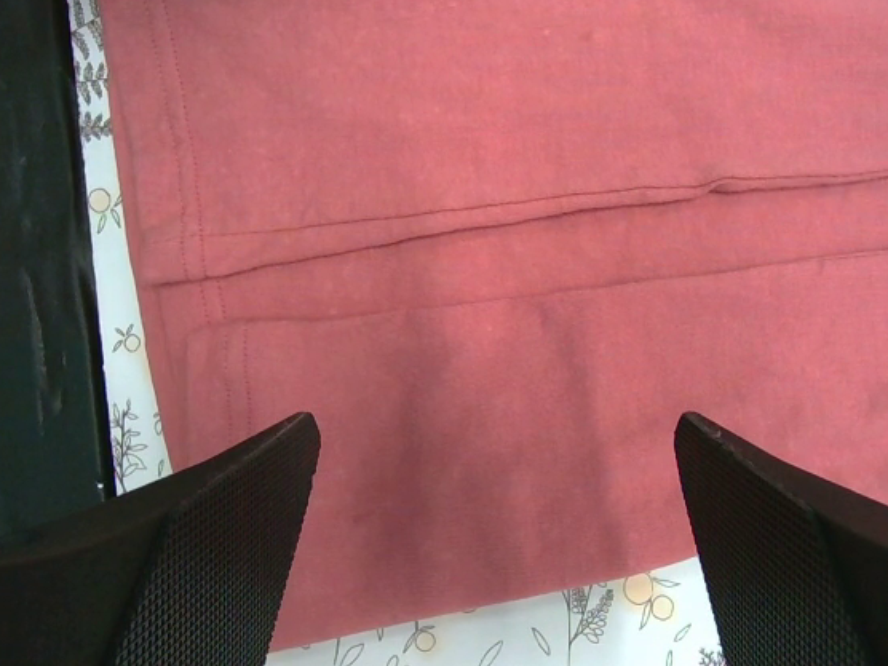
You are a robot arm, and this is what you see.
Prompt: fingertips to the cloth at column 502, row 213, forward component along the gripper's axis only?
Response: 9.8 cm from the fingertips.

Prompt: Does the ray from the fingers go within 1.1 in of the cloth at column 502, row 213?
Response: Yes

